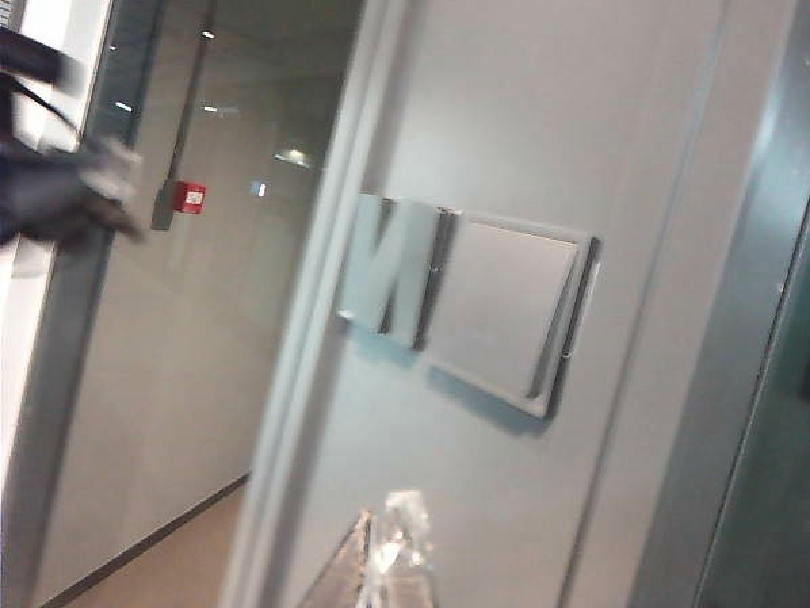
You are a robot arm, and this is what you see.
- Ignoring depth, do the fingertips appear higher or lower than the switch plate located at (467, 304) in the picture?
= lower
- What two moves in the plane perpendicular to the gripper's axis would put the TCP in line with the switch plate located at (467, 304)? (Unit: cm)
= 1.9 to the right; 9.5 down
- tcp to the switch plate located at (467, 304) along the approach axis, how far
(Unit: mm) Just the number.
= 203
